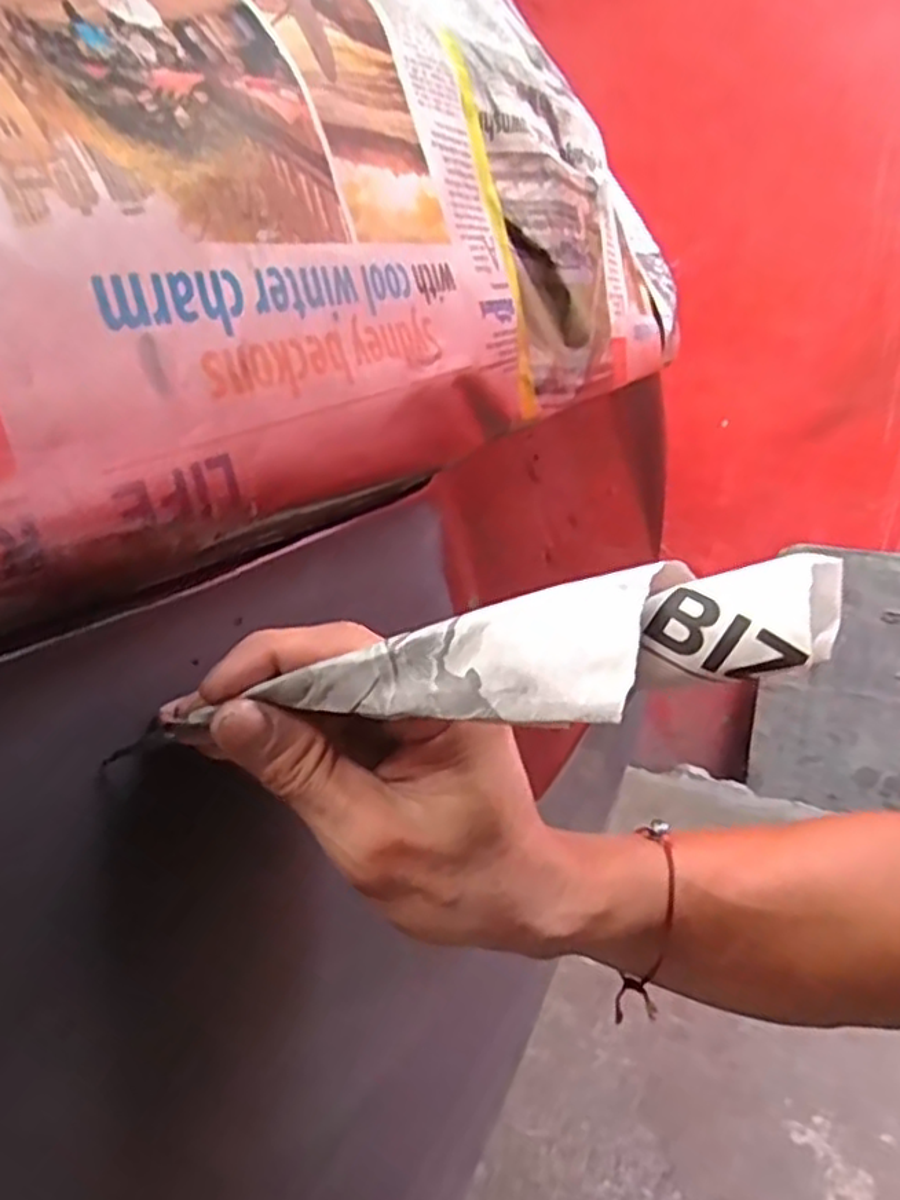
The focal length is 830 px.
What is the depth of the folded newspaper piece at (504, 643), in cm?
21.0
